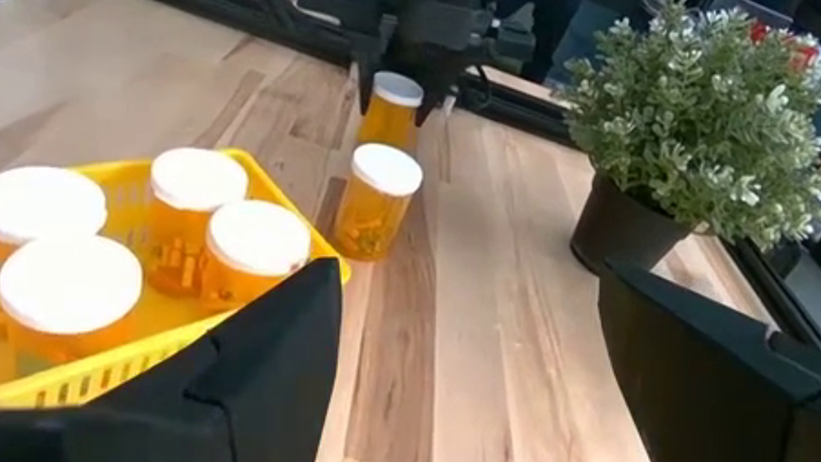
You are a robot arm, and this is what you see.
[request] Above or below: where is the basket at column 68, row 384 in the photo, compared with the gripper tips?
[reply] In the photo, the basket at column 68, row 384 is below the gripper tips.
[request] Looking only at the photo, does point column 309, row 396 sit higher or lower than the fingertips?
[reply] Point column 309, row 396 is lower in the photo.
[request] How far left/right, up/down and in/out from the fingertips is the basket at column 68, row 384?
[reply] Using the gripper's own axes, the move from the fingertips to the basket at column 68, row 384 is 4.9 inches to the left, 2.8 inches down and 2.2 inches forward.
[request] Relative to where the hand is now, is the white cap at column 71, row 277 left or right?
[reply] In this image, the white cap at column 71, row 277 sits on the gripper's left.
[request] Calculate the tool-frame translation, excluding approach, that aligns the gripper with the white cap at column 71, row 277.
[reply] The in-plane displacement from the gripper axis to the white cap at column 71, row 277 amounts to 5.4 inches to the left and 2.0 inches down.
